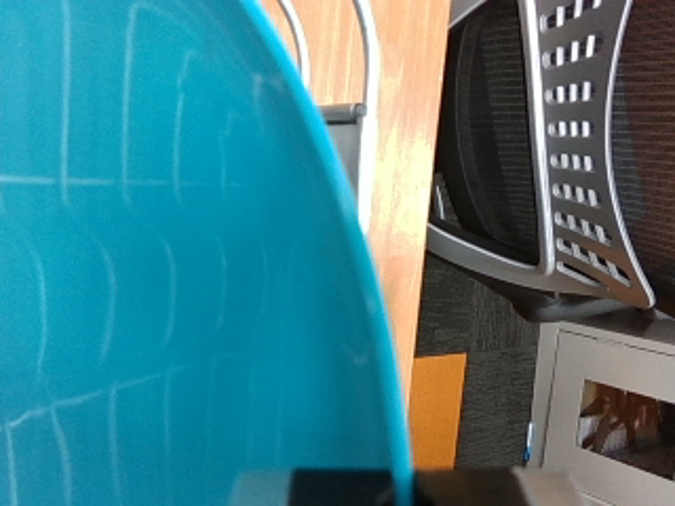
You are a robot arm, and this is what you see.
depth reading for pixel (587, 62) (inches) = 26.7
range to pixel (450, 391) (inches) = 66.3
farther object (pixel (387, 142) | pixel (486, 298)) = pixel (486, 298)
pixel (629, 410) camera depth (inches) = 76.6
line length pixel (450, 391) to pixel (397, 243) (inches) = 52.8
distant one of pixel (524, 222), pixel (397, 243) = pixel (524, 222)
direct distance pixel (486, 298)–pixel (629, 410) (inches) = 24.3
